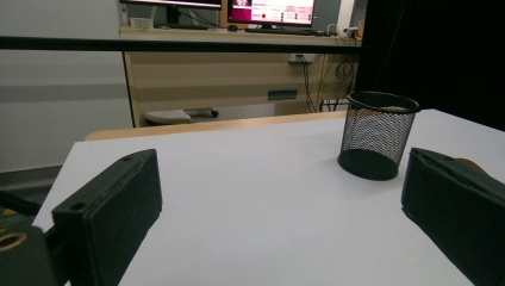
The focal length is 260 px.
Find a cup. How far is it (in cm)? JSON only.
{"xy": [376, 135], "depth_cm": 31.6}
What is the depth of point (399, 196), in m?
0.310
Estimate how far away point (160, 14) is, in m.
1.798
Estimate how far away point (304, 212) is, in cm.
27.3
